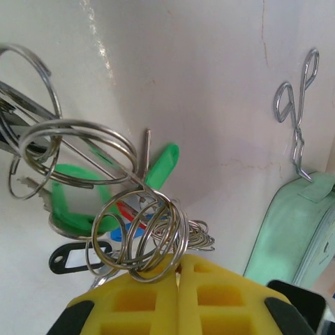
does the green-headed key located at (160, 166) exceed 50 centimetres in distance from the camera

no

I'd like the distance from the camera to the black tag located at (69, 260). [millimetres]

around 188 millimetres

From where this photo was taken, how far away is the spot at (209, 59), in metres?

around 0.209 metres

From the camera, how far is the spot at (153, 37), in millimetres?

around 166 millimetres

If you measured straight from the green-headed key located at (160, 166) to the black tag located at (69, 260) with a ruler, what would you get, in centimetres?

around 9.1 centimetres

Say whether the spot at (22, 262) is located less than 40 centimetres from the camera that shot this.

yes

